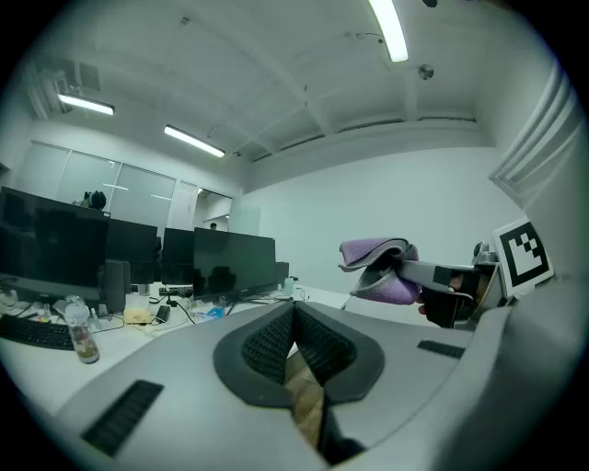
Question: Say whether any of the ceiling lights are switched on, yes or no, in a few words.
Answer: Yes, they are lit.

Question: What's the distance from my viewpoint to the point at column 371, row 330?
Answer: About 6cm from the camera.

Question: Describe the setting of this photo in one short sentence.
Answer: It is an indoor office-like room with white walls and ceiling lights.

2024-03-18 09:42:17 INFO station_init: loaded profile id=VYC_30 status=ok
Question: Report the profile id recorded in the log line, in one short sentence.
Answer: The profile id is VYC_30.

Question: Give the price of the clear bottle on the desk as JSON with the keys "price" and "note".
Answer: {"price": null, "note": "The photo can't show what the bottle cost."}

